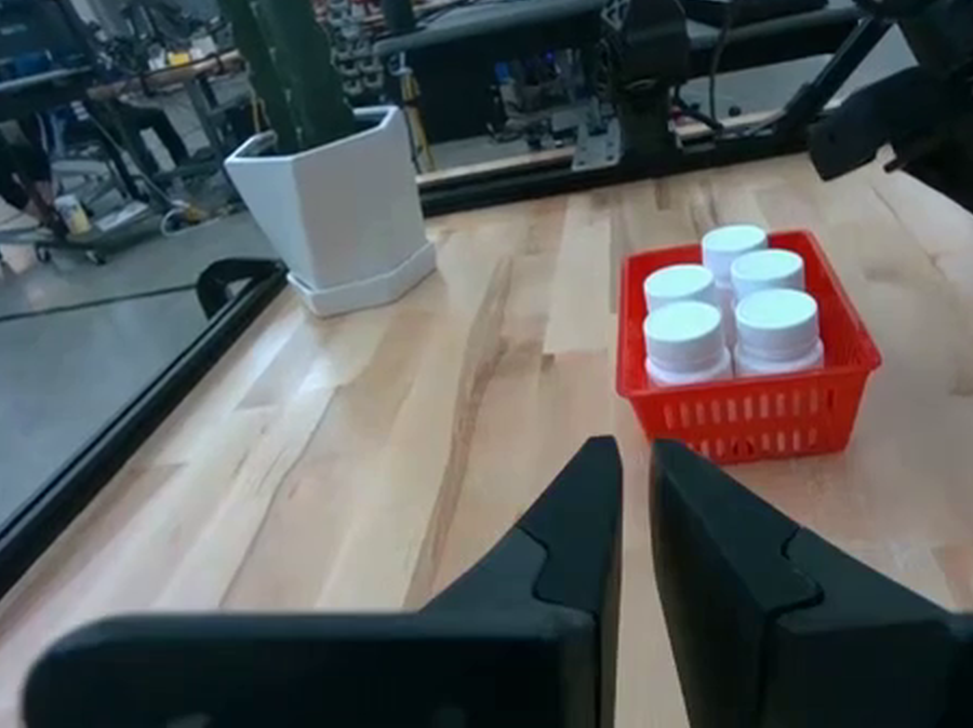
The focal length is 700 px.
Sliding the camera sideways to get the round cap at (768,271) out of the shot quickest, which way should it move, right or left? left
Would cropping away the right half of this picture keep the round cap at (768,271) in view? no
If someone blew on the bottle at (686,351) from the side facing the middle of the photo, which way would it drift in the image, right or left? right
